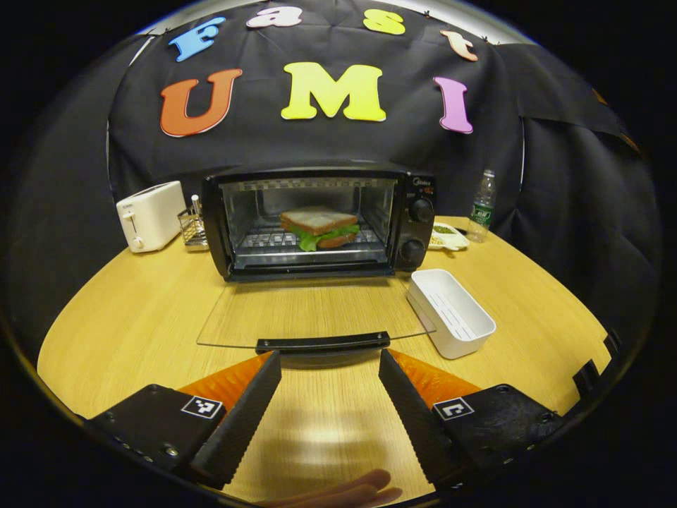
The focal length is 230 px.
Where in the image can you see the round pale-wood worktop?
(118, 331)

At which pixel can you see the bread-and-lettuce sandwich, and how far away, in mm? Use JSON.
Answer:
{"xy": [317, 228], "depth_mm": 338}

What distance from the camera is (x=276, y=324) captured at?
0.877 feet

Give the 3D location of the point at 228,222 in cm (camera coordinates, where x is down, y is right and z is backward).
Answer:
(-5.2, -16.0, -29.6)

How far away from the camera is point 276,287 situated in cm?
34.0

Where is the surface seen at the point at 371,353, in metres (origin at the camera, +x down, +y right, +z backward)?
(0.127, 0.038, -0.228)

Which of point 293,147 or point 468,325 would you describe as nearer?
point 468,325

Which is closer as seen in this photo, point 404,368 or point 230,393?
point 230,393

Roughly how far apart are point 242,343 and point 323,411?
0.432 feet

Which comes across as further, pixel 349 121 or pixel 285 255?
pixel 349 121

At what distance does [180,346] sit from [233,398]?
0.668ft

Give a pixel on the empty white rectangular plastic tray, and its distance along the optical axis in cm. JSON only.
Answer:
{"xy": [451, 311], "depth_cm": 27.7}

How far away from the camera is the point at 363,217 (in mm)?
478

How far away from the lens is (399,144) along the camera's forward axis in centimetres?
67.8

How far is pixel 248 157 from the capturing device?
2.004 feet

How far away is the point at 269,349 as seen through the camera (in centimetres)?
18.4

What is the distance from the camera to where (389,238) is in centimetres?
33.8

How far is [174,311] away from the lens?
26.3 cm

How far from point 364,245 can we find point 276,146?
50.5 cm

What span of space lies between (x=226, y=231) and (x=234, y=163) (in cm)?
46.2
